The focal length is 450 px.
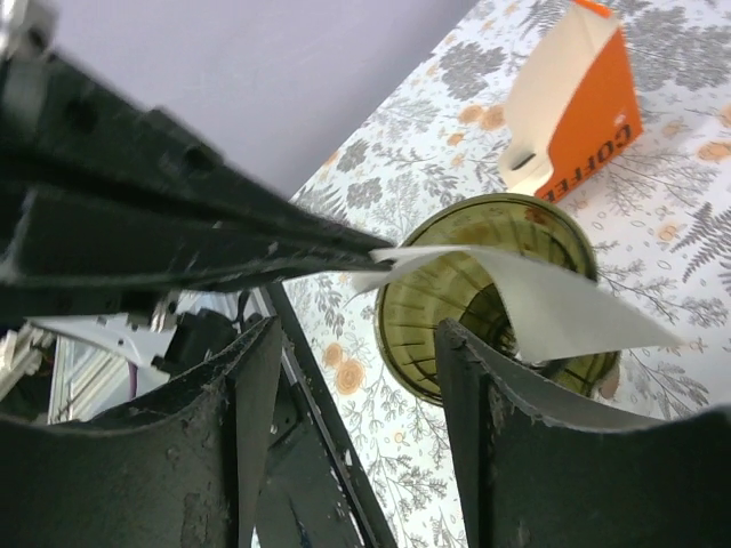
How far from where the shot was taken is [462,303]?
10.06 inches

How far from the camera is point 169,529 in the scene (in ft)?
0.222

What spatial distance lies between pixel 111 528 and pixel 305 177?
776mm

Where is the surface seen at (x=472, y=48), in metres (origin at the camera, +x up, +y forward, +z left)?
(0.322, 0.630, -0.154)

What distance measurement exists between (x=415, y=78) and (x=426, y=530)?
1.972 feet

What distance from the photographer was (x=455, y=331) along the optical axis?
12.8 cm

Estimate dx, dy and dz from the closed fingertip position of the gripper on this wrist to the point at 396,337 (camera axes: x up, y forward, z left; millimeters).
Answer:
(-14, 80, -19)

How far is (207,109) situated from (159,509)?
2.282 feet

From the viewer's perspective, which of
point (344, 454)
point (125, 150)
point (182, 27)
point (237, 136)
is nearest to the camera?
point (125, 150)

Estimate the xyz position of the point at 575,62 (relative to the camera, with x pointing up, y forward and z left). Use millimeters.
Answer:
(191, 396, -189)

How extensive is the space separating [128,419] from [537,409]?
0.067m

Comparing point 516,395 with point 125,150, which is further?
point 125,150

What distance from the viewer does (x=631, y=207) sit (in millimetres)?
393

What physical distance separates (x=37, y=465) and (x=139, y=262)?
0.276ft

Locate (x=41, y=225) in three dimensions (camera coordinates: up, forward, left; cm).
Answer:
(1.1, 9.9, 7.2)

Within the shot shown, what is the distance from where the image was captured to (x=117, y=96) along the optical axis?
0.358 ft

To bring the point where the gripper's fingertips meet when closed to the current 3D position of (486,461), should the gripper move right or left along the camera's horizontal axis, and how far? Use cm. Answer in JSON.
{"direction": "right", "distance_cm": 2.7}

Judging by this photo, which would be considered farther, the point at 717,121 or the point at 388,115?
the point at 388,115

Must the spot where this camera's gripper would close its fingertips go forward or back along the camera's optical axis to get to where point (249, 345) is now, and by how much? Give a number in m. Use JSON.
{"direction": "back", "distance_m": 0.032}

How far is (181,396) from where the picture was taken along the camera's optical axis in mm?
85

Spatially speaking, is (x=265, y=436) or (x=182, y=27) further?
(x=182, y=27)

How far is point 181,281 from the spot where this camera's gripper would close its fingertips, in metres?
0.067

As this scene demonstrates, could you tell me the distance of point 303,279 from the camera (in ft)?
2.060

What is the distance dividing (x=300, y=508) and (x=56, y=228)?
1.422 ft

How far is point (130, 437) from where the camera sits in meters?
0.055

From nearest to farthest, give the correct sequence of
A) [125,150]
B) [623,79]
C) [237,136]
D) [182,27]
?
[125,150]
[623,79]
[182,27]
[237,136]

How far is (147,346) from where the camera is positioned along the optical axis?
0.447 metres
